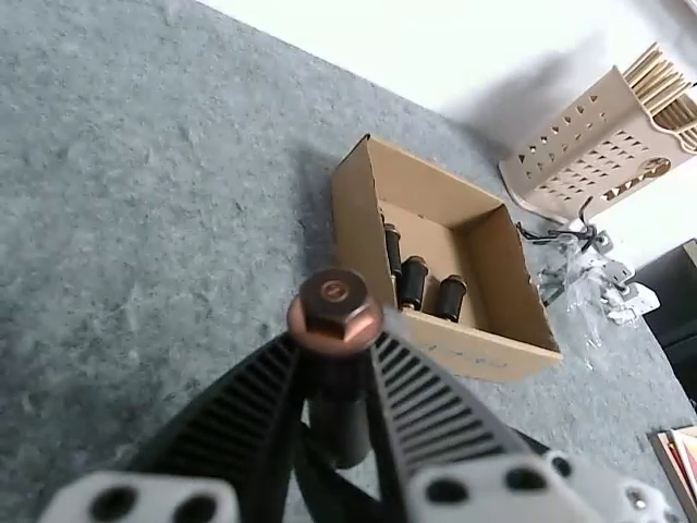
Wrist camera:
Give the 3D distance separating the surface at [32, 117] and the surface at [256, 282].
~156 mm

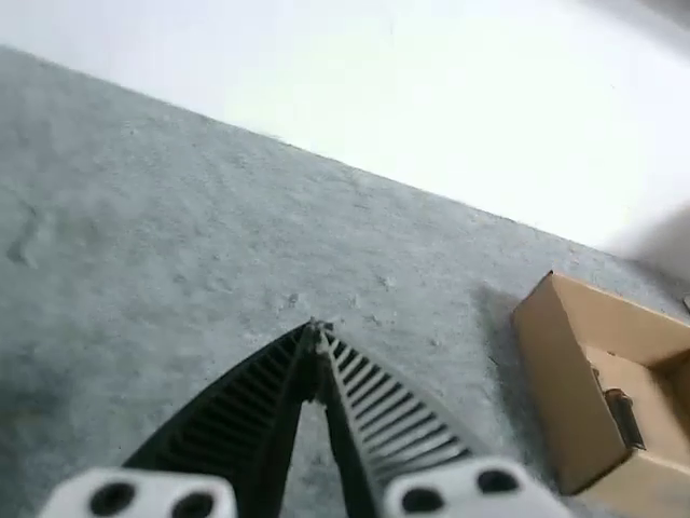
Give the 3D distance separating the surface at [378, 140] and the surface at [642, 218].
~332 mm

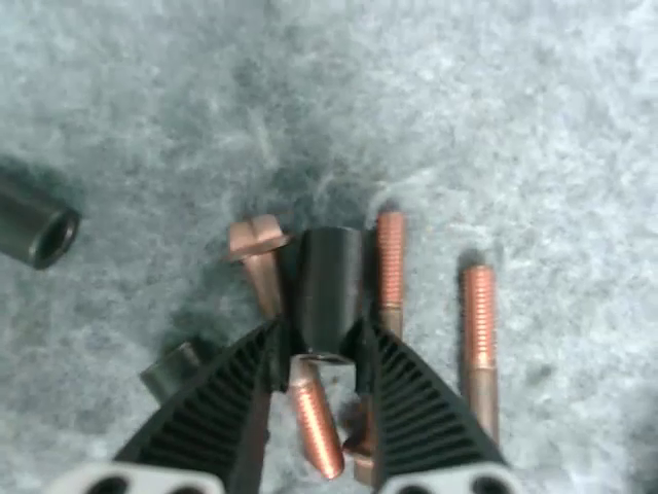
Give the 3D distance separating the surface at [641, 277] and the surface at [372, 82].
~111 mm

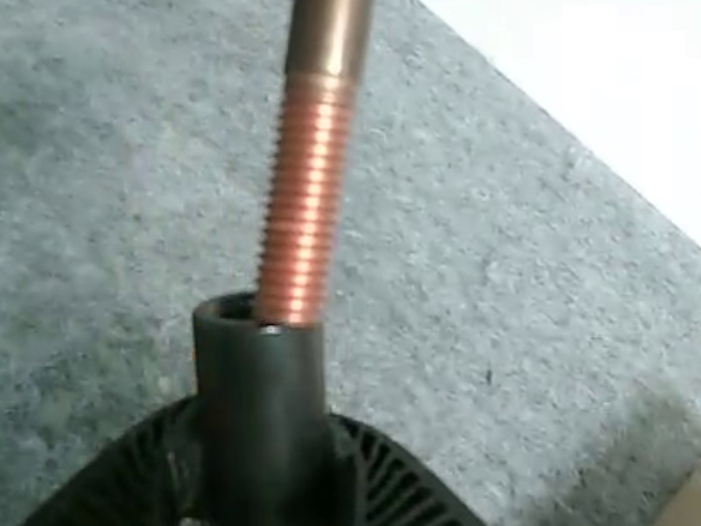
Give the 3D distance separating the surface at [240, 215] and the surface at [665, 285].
~233 mm

